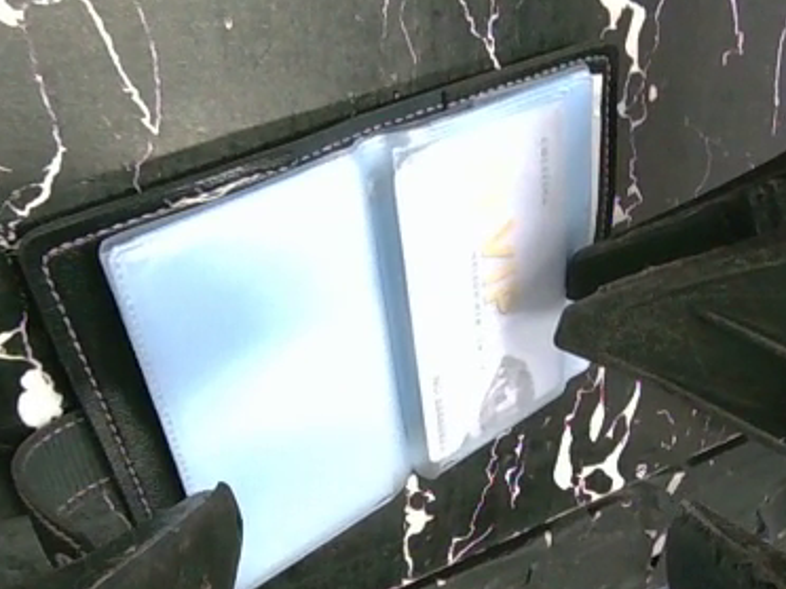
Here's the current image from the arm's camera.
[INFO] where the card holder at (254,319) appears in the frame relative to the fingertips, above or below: above
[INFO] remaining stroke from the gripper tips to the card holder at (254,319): 4.9 centimeters
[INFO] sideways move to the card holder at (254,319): 4.4 centimeters left
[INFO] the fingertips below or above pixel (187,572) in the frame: above
